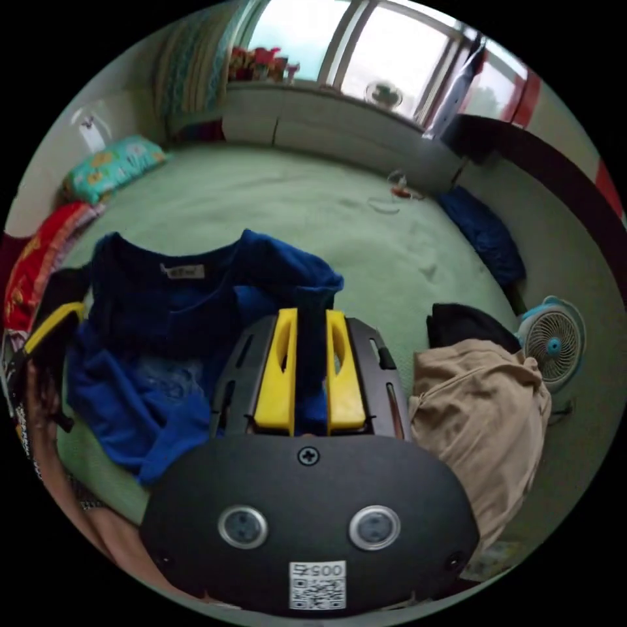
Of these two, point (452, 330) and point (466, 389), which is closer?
point (466, 389)

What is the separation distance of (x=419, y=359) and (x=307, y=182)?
856mm

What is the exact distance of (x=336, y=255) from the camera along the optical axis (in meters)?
0.45

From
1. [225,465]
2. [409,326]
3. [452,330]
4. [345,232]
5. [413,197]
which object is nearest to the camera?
[225,465]

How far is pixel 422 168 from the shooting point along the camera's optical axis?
1.11 meters

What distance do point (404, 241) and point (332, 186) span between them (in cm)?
45.0

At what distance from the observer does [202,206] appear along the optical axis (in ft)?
1.51

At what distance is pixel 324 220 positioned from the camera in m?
0.54

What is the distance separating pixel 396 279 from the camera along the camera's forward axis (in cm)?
46.5

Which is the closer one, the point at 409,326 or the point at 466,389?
the point at 466,389

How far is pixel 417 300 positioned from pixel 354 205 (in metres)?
0.50

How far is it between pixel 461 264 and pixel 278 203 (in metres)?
0.83

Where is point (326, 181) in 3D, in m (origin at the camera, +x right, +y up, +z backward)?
(0.052, 0.687, -0.768)

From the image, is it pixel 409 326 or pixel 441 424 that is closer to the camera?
pixel 441 424

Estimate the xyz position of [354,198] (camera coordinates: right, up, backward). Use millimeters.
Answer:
(174, 542, -714)

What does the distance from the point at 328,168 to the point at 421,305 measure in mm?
1039

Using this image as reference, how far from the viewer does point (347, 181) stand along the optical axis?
84.4 cm

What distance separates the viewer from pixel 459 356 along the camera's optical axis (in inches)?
9.03

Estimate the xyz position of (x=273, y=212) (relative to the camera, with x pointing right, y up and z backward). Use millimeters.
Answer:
(-133, 330, -505)

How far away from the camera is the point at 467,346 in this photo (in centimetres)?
22.6

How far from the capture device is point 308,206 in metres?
0.58

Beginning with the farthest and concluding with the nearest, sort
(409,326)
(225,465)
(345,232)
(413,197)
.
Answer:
(413,197)
(345,232)
(409,326)
(225,465)
